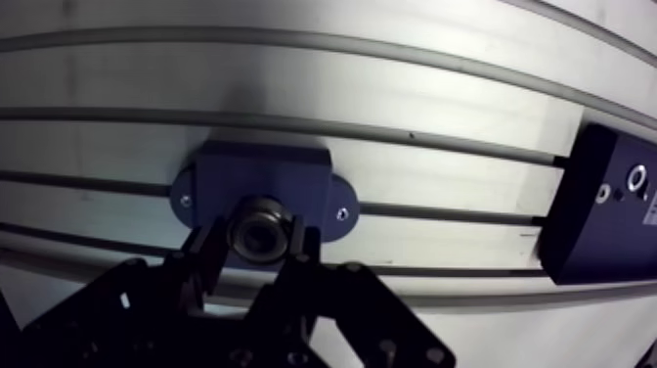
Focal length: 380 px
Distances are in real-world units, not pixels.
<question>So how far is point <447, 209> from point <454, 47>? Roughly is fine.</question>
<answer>around 11 cm</answer>
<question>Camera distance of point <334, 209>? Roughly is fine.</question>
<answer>around 23 cm</answer>
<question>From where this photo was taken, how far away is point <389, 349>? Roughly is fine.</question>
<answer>around 9 cm</answer>
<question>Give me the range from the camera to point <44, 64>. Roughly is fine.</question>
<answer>around 18 cm</answer>
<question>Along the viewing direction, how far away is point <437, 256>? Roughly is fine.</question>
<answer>around 26 cm</answer>
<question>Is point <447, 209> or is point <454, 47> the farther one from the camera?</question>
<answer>point <447, 209></answer>
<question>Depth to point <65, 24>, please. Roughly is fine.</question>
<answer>around 17 cm</answer>
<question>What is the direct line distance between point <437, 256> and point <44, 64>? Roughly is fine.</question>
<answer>around 31 cm</answer>
